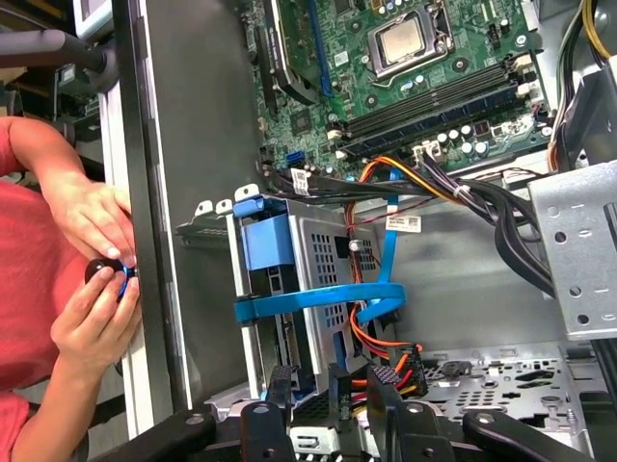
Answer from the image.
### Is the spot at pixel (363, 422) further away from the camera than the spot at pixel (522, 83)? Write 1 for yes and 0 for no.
0

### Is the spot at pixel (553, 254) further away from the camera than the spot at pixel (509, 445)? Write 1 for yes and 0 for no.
1

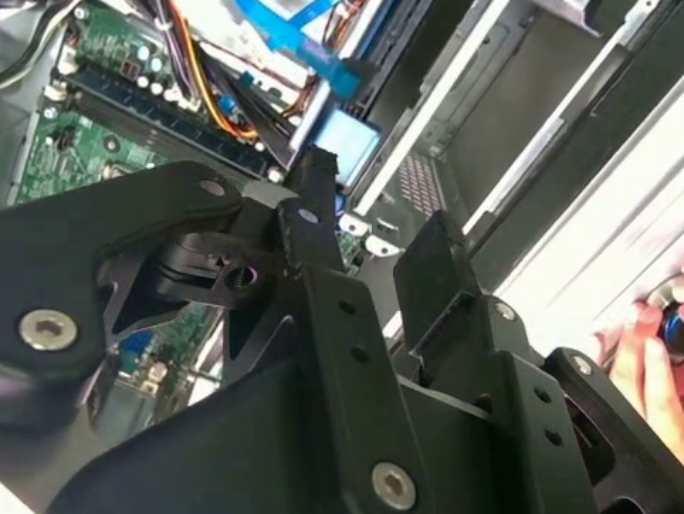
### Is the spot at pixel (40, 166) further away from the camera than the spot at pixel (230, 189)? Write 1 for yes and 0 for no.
1

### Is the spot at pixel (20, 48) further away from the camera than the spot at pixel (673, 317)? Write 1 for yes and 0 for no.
0

